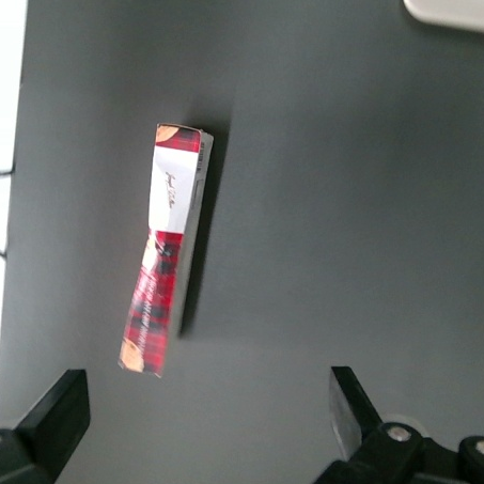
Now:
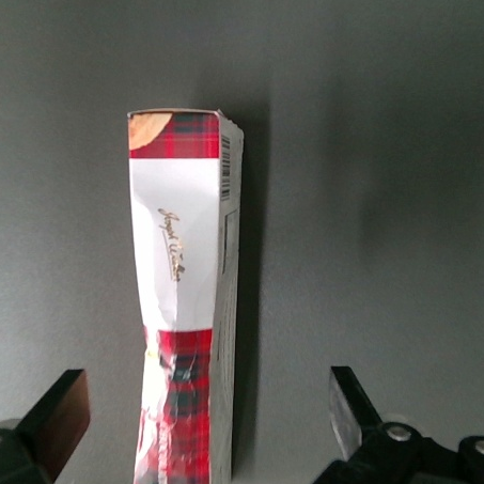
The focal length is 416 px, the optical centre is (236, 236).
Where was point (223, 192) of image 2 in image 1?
[198, 169]
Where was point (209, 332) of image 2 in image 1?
[181, 237]
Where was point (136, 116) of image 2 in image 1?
[161, 126]
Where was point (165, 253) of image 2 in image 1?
[166, 193]
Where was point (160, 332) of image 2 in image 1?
[158, 231]
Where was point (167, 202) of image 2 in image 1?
[170, 169]
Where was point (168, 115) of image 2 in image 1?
[177, 128]
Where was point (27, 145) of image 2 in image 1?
[82, 122]
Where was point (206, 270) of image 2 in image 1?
[184, 205]
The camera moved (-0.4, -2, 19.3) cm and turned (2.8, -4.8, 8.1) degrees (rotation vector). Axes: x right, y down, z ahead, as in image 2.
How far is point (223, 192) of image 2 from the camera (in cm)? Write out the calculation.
Same point in image 1: (198, 169)
Lens distortion: small
Without the rotation = (198, 169) rotated by (-2.8, 4.8, -8.1) degrees = (225, 193)
Disparity in x = 225 - 223 = 2 px, too small to triangulate
Estimated depth ≈ 18.2 cm
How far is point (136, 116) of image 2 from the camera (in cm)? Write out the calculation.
Same point in image 1: (161, 126)
Lens distortion: small
Without the rotation = (161, 126) rotated by (-2.8, 4.8, -8.1) degrees = (184, 158)
Disparity in x = 184 - 136 = 48 px
Pixels from centre = 184 - 236 = -52 px
Depth = (focal length × move right - pixels from centre × move ahead) / disparity = (416 × (-0.4) - (-52) × 19.3) / 48 = (-166.4 - (-1003.6)) / 48 = 837.2 / 48 = 17.4 cm
